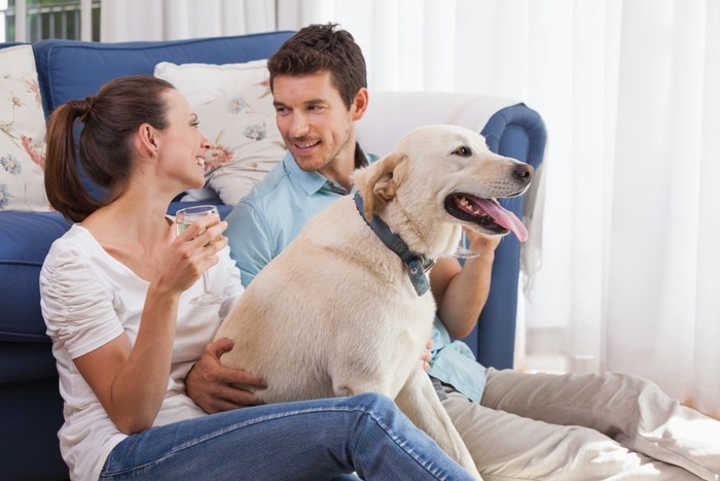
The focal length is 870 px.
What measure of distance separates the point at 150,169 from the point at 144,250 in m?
0.15

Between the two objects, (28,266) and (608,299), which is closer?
(28,266)

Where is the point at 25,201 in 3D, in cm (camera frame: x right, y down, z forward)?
(-96, -11, 248)

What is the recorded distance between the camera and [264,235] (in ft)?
6.28

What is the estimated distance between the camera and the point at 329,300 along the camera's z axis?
1439 mm

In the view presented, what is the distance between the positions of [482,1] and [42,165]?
178 cm

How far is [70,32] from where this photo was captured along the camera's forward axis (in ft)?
13.7

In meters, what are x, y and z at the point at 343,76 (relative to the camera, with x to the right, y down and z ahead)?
(-0.04, -0.38, 2.00)

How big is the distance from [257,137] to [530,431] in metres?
1.37

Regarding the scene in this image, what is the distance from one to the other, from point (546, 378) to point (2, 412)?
123cm

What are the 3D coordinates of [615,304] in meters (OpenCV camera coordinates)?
(0.92, 0.23, 3.12)

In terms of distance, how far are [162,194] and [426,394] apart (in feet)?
2.05

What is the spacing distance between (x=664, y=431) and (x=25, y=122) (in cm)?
196

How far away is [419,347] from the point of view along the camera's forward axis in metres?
1.49

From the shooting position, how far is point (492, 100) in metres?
2.45

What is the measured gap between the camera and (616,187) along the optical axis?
3096mm

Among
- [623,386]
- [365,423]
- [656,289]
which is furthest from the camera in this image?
[656,289]

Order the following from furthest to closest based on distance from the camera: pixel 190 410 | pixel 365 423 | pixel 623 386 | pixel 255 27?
pixel 255 27 > pixel 623 386 > pixel 190 410 > pixel 365 423

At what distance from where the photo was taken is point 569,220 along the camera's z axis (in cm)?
333

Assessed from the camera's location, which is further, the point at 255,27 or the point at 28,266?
the point at 255,27

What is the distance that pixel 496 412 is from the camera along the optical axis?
1.81m

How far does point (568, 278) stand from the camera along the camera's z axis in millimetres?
3326
